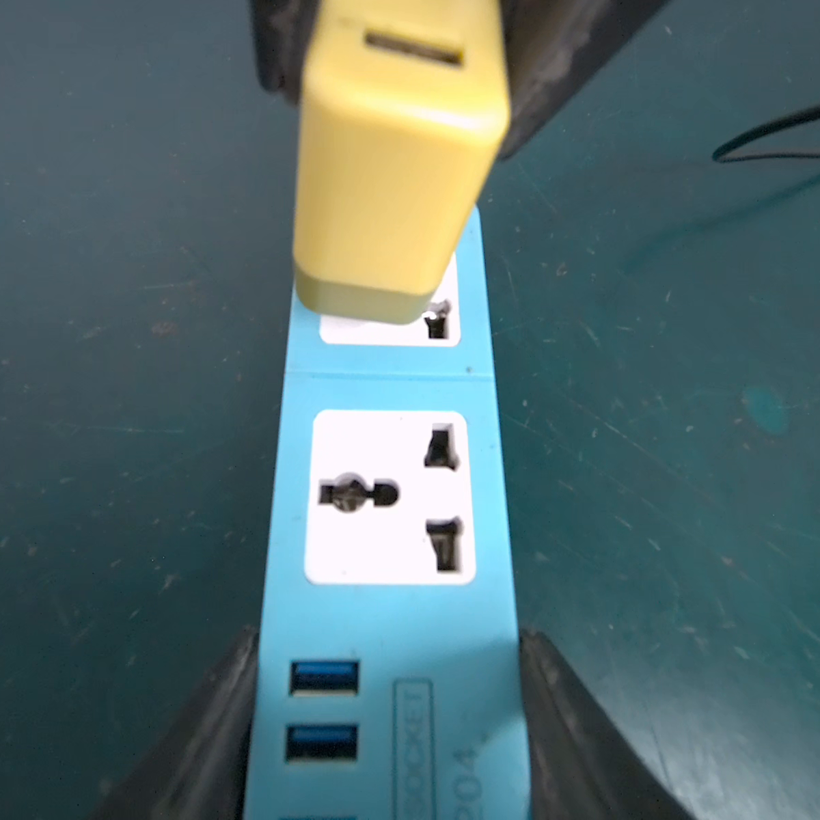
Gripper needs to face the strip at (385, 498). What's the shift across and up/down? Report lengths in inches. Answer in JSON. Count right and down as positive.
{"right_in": -0.1, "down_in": -1.1}
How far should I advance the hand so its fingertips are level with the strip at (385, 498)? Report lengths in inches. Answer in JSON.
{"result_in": 0.6}
